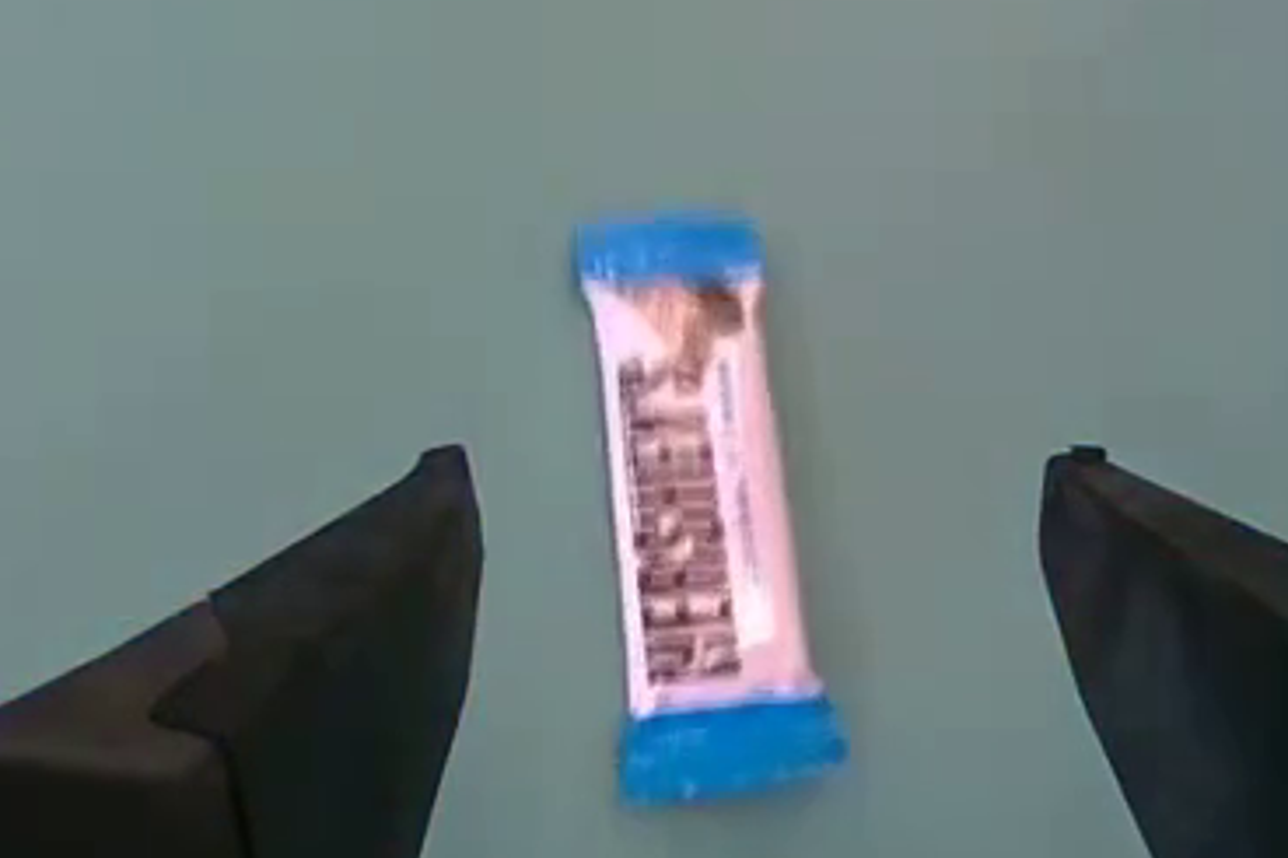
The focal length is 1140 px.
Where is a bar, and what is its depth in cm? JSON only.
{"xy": [698, 506], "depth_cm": 18.2}
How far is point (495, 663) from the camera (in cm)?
17.1
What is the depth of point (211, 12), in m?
0.209
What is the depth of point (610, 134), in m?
0.211
